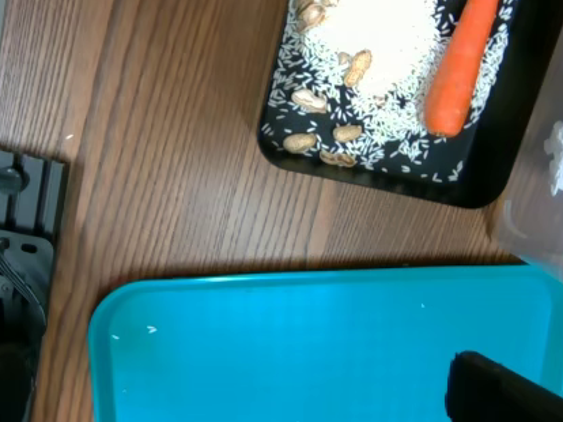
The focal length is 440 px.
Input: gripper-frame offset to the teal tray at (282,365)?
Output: In the end effector's own frame, reaching the teal tray at (282,365) takes a move of 0.036 meters right, 0.212 meters down and 0.211 meters forward.
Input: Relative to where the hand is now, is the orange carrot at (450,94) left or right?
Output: With respect to the fingers, the orange carrot at (450,94) is located on the right.
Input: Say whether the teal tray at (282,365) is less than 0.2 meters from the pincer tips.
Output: no
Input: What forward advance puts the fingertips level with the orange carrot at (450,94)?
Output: The fingertips would draw level with the orange carrot at (450,94) after a forward move of 0.245 meters.
